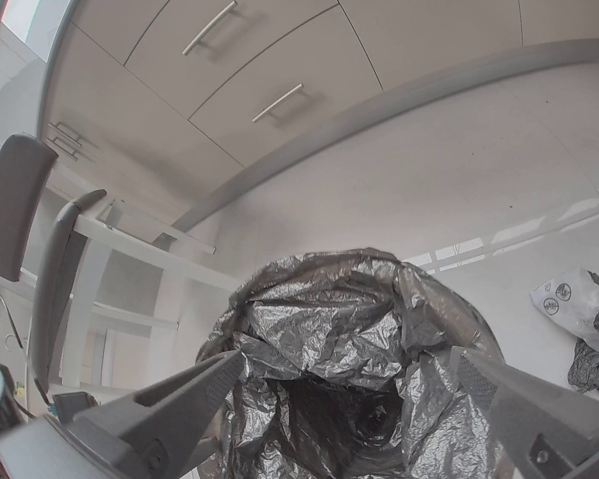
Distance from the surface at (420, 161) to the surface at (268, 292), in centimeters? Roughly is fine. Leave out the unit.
45
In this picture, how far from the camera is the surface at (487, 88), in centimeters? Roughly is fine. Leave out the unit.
38
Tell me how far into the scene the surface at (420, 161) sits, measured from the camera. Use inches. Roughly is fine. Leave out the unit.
17
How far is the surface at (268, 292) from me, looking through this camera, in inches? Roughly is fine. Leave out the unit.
6
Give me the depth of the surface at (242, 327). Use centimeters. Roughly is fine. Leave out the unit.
16
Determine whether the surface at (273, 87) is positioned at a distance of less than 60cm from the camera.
yes
